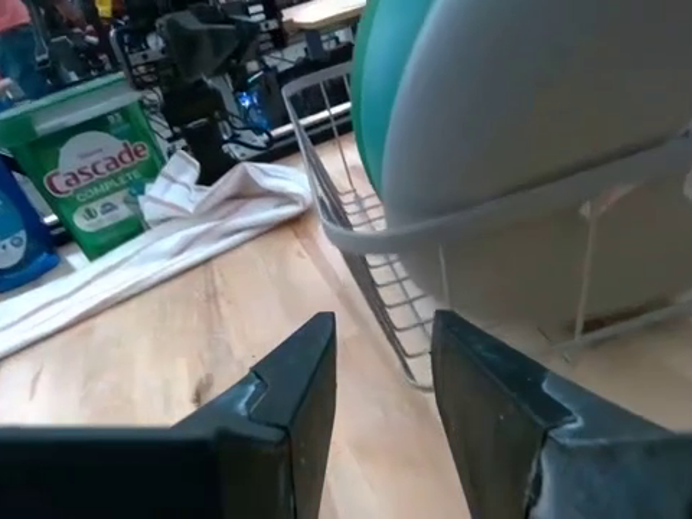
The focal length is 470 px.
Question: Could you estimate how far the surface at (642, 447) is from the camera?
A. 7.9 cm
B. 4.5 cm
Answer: B

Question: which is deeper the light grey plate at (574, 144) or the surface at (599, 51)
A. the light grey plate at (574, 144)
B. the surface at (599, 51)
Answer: A

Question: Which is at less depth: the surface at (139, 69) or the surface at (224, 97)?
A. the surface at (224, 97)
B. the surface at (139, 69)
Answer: B

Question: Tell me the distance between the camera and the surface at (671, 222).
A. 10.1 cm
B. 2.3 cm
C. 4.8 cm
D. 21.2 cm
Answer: D

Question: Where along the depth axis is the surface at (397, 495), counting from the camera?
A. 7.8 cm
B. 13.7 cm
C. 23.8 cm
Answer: C

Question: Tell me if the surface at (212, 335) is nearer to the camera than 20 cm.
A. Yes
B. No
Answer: B

